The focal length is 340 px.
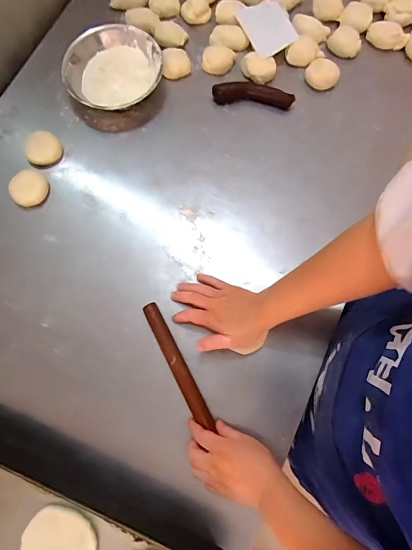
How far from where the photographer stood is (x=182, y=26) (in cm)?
70.9

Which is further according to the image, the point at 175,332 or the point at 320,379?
the point at 175,332

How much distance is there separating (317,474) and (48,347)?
18.60 inches

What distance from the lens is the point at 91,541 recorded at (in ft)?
1.513

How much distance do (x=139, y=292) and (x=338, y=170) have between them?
0.443 meters

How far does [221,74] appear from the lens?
0.686m

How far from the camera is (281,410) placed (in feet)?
1.807

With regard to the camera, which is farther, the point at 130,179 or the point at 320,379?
the point at 130,179

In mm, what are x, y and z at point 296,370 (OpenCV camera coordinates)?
(151, 159, 564)

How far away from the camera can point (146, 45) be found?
2.172ft

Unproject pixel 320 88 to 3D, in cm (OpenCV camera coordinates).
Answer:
(23.0, -37.5, 67.8)

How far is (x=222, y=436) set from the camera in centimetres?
49.6

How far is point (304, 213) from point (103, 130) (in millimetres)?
425

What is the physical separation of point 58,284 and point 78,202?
158mm

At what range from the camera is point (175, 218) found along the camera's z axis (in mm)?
622

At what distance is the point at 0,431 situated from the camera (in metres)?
0.549

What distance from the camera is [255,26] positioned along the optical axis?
2.195 feet

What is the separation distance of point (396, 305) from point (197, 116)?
497 millimetres

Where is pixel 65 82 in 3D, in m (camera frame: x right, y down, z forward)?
(-0.266, -0.365, 0.640)

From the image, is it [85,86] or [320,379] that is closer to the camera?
[320,379]

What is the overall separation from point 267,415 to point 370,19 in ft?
2.606
